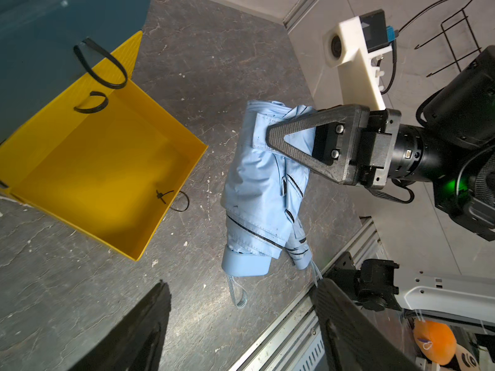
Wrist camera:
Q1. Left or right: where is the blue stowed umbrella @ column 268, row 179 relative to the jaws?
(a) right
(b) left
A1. (a)

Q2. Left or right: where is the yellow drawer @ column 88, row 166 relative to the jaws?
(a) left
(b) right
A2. (a)

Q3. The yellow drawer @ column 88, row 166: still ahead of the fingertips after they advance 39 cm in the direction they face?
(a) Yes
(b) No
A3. (b)

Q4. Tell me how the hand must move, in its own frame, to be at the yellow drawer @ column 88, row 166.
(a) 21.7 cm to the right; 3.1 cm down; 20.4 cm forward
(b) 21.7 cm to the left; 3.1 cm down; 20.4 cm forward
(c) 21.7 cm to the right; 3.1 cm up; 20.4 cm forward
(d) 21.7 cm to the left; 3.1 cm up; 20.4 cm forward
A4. (b)

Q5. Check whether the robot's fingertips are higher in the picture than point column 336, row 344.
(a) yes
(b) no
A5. (a)

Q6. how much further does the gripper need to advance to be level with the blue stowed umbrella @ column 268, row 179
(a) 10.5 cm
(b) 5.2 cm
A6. (a)

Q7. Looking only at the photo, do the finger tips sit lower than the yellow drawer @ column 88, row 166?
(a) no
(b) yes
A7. (b)

